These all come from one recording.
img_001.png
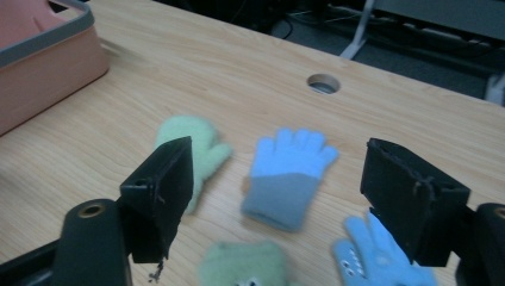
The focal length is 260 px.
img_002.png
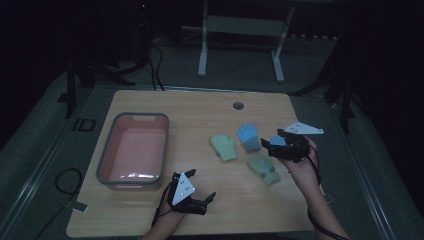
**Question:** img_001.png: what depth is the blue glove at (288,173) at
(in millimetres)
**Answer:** 265 mm.

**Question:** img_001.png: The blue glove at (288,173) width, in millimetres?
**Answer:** 73 mm.

